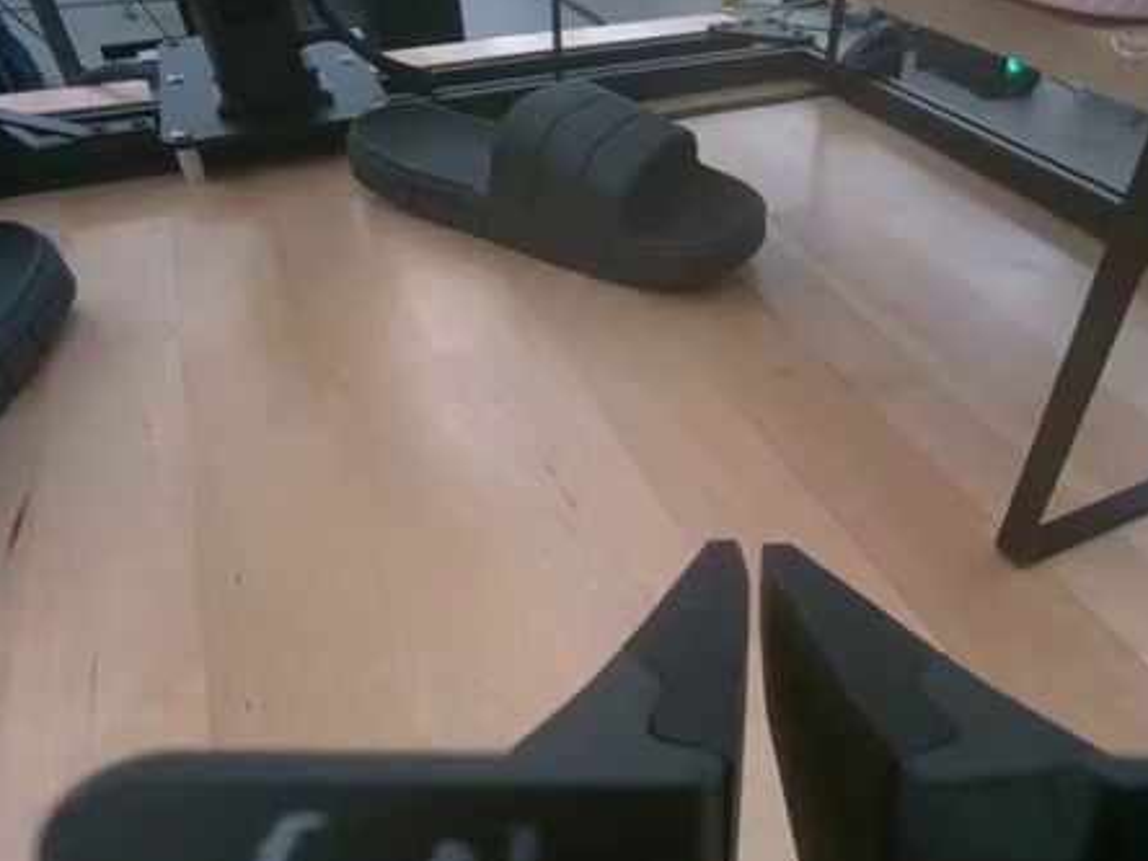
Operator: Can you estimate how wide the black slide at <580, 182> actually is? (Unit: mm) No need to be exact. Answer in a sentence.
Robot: The span of the black slide at <580, 182> from edge to edge is 85 mm.
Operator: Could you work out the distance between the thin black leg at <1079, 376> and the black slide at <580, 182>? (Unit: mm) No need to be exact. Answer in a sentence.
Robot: Measured in 3D, the distance from the thin black leg at <1079, 376> to the black slide at <580, 182> is 238 mm.
